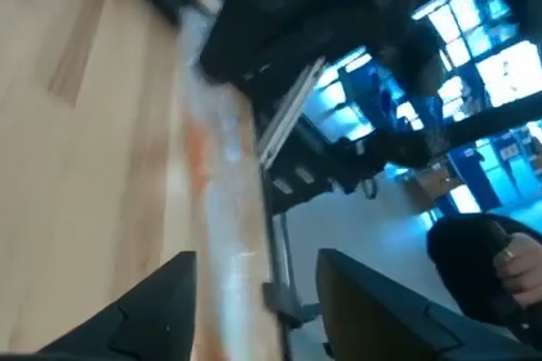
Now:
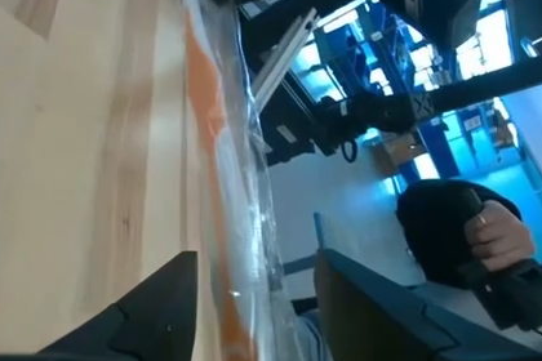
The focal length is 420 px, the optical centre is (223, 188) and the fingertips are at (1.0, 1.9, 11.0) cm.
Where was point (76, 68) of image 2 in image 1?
[99, 129]
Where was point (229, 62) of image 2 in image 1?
[215, 131]
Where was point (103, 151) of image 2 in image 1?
[123, 202]
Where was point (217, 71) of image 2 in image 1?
[206, 138]
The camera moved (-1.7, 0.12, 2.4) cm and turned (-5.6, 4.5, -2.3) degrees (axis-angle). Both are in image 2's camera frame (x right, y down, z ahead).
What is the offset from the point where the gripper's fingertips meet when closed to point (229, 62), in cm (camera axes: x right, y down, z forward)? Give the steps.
Match in image 1: (215, 131)
Lens distortion: small
With the camera's turn undone = (215, 131) rotated by (5.6, -4.5, 2.3) degrees = (185, 87)
Disparity in x = 185 - 229 = -44 px
Pixels from centre = 185 - 223 = -38 px
Depth = (focal length * move right - pixels from centre * move ahead) / disparity = (420 * (-1.7) - (-38) * 2.4) / (-44) = (-714 - (-91.2)) / (-44) = -622.8 / (-44) = 14.2 cm
Right of the camera = (x - centre x) * depth / focal length = (229 - 223) * 14.2 / 420 = 0.2 cm
Down from the camera = (y - centre y) * depth / focal length = (62 - 188) * 14.2 / 420 = -4.3 cm
Offset = (right, down, depth) - fingertips = (0.2, -4.3, 14.2) - (1.0, 1.9, 11.0) = (-0.8, -6.2, 3.2) cm
Would the fingertips close on that exact spot? no
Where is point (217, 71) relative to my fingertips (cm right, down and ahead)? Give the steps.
Match in image 1: (206, 138)
Lens distortion: small
With the camera's turn undone = (206, 138) rotated by (5.6, -4.5, 2.3) degrees = (175, 94)
Disparity in x = 175 - 217 = -42 px
Pixels from centre = 175 - 223 = -48 px
Depth = (focal length * move right - pixels from centre * move ahead) / disparity = (420 * (-1.7) - (-48) * 2.4) / (-42) = (-714 - (-115.2)) / (-42) = -598.8 / (-42) = 14.3 cm
Right of the camera = (x - centre x) * depth / focal length = (217 - 223) * 14.3 / 420 = -0.2 cm
Down from the camera = (y - centre y) * depth / focal length = (71 - 188) * 14.3 / 420 = -4.0 cm
Offset = (right, down, depth) - fingertips = (-0.2, -4.0, 14.3) - (1.0, 1.9, 11.0) = (-1.2, -5.9, 3.3) cm
Would the fingertips close on that exact spot? no
